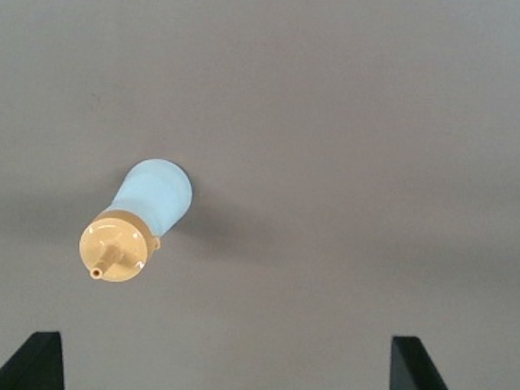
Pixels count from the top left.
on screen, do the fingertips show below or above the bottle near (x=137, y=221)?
Below.
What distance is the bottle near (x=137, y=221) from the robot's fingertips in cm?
28 cm.
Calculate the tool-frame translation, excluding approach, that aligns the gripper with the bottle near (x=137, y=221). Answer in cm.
9 cm to the left and 3 cm down.
